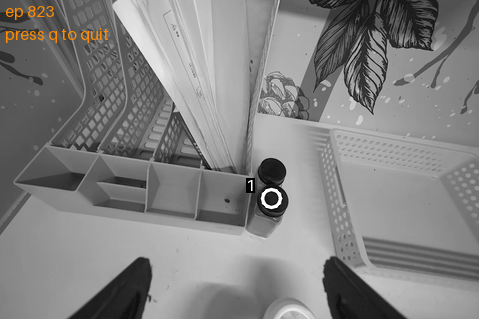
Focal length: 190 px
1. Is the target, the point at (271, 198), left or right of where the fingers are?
right
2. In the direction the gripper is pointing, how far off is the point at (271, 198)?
14.8 cm
